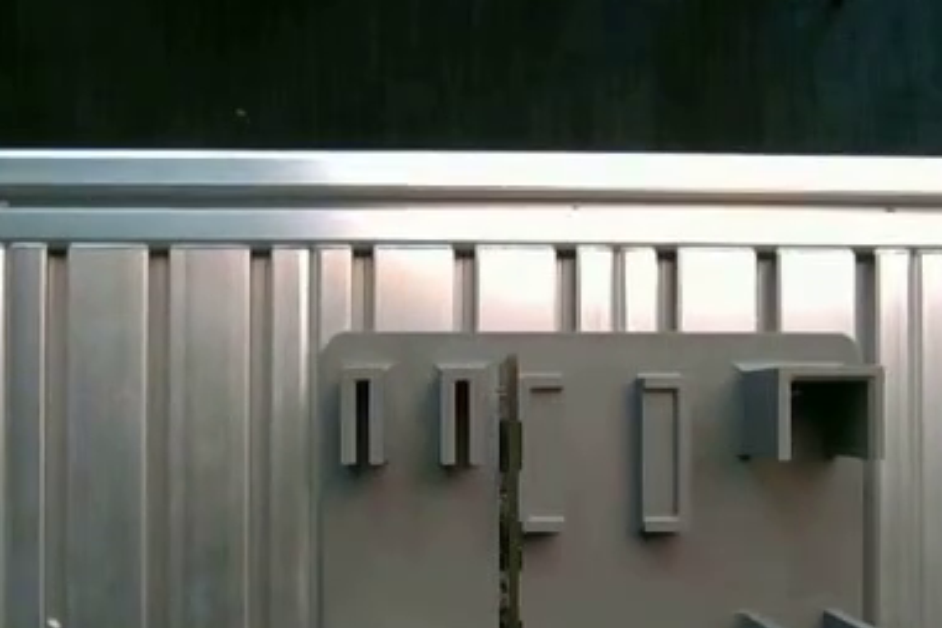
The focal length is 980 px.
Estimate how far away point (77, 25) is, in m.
1.19
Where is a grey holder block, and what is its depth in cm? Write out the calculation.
Location: (789, 419)
Edge pixels: (742, 412), (881, 412)
Apparent span = 881 - 742 = 139 px
True span: about 4.8 cm
Depth = focal length * true span / apparent span = 980 * 4.8 / 139 = 33.8 cm
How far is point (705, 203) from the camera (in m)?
0.38
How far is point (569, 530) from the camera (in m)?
0.37
